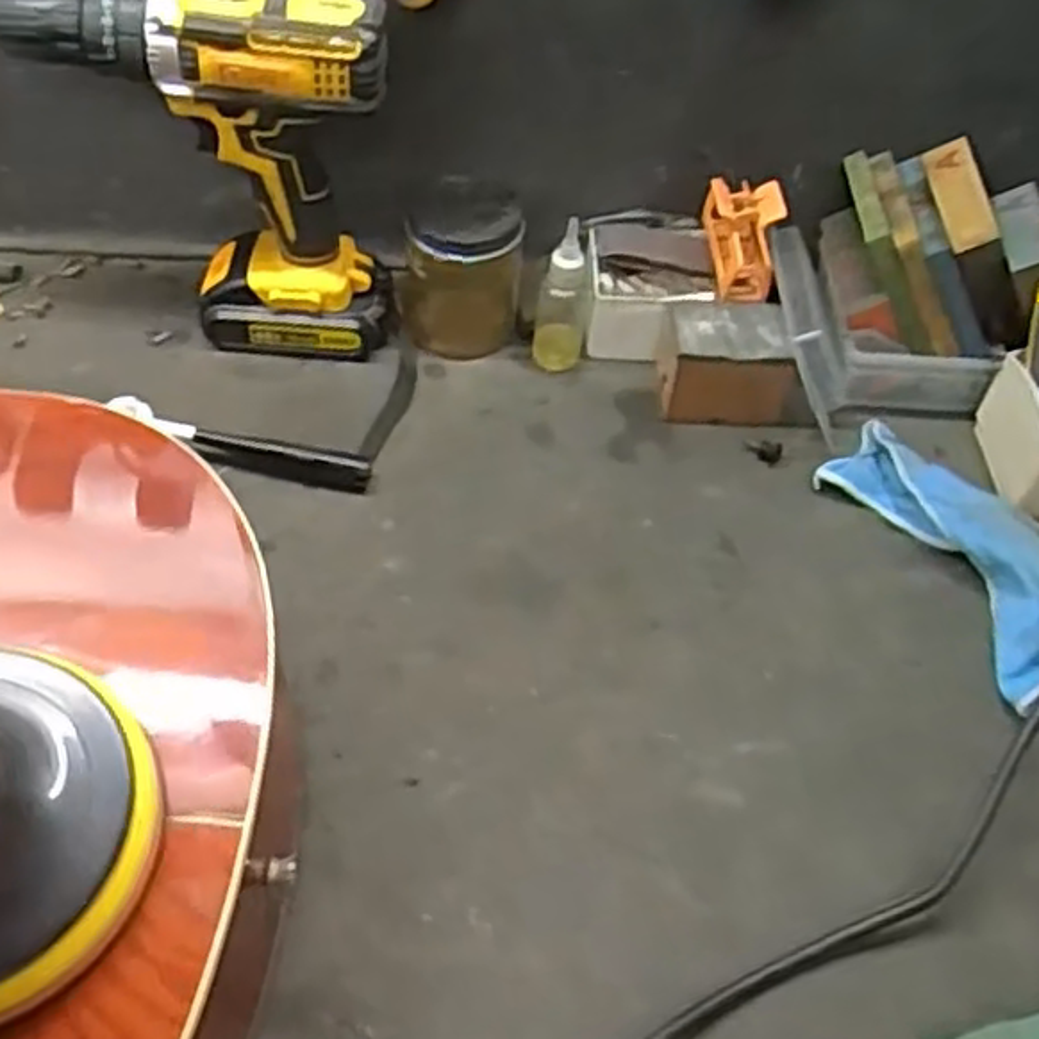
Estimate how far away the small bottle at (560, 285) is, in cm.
65.3
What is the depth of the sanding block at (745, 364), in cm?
65.0
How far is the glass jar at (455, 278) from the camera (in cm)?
66.7
